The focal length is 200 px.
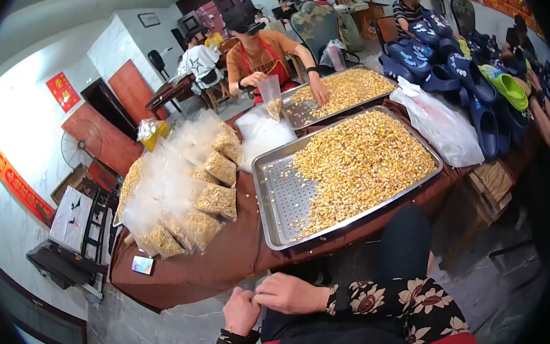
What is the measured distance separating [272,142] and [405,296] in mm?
742

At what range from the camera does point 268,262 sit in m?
0.525

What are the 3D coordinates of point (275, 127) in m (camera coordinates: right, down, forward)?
(0.003, -0.210, 0.919)

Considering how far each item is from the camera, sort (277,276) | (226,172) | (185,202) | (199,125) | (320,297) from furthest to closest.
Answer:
(199,125) > (226,172) > (185,202) > (277,276) > (320,297)

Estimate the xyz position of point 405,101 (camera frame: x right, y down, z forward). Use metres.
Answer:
(0.556, -0.290, 0.666)

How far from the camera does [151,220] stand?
655 millimetres

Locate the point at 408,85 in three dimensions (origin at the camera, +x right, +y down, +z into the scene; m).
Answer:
(0.631, -0.393, 0.705)

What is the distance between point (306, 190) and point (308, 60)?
71.1cm

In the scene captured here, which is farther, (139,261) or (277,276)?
(139,261)

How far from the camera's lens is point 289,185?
68.5cm

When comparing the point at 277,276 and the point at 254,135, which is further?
the point at 254,135

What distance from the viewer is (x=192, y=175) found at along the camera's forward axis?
0.768 metres

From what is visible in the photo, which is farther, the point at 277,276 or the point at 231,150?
the point at 231,150

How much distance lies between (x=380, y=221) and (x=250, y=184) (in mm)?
478

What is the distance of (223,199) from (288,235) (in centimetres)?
25.9

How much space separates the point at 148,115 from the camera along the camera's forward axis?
4363 millimetres

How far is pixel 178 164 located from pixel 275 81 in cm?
58.4

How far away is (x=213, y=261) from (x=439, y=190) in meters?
0.765

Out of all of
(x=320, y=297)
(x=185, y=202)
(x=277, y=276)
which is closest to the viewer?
(x=320, y=297)

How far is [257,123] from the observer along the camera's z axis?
3.334ft

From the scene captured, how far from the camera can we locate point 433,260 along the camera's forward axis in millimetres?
645

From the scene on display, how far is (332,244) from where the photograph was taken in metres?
0.502

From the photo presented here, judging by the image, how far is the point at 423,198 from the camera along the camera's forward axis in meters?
0.458
